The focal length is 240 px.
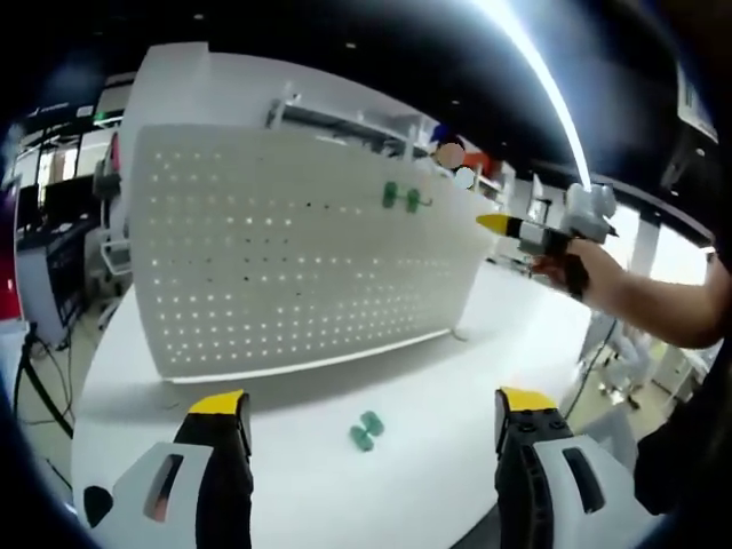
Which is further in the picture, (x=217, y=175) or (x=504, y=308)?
(x=504, y=308)

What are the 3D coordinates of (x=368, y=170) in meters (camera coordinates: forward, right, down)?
(0.328, -0.002, -0.158)

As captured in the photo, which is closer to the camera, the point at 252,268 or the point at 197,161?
the point at 197,161

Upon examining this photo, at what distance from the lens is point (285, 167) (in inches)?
10.39

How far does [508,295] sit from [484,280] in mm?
195

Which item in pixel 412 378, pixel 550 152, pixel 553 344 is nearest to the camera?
pixel 412 378

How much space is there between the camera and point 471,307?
87.1 centimetres

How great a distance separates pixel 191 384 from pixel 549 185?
609.2cm

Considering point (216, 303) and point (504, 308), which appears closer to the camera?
point (216, 303)

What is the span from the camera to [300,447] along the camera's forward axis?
0.258 metres

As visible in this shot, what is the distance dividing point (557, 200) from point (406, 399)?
18.453ft

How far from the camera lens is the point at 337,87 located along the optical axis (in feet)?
7.300

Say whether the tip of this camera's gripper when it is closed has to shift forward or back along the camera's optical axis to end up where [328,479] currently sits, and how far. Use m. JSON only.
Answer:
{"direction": "forward", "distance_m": 0.097}

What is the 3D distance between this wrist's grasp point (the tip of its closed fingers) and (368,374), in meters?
0.336

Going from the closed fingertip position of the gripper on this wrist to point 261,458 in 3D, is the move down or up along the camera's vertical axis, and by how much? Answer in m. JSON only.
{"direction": "down", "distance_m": 0.175}

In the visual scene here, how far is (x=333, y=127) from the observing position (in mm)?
2292

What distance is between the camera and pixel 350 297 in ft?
1.329

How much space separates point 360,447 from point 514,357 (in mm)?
506

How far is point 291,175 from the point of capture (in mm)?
273

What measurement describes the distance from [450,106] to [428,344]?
3.489 metres

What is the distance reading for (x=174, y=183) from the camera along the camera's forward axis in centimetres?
19.4

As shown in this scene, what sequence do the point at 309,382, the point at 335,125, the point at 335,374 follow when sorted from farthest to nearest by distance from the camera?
the point at 335,125 → the point at 335,374 → the point at 309,382

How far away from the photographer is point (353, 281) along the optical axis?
396 mm

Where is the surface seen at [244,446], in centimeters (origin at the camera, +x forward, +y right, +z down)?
(6.7, -4.8, 6.3)

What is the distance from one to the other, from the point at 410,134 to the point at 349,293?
2706 millimetres

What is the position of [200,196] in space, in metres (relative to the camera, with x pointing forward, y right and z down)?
(0.219, -0.197, -0.097)

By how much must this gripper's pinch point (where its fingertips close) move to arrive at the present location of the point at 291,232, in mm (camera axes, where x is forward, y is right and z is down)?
(180, -102, -113)
